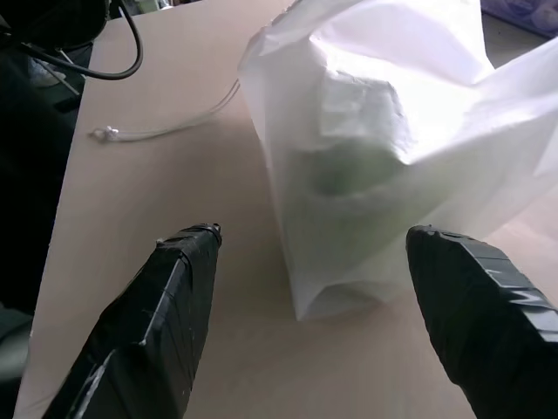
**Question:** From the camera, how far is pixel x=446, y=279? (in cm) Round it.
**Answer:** ~8 centimeters

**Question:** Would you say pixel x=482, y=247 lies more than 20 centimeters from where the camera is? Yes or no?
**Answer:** no

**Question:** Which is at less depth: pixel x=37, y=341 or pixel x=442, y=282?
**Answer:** pixel x=442, y=282

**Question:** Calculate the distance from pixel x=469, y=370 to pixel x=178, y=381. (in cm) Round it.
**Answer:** ~6 centimeters

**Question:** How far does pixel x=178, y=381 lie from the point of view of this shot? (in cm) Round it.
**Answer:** ~7 centimeters

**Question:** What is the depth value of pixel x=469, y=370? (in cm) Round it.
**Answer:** ~7 centimeters

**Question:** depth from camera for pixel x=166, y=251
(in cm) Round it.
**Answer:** ~7 centimeters

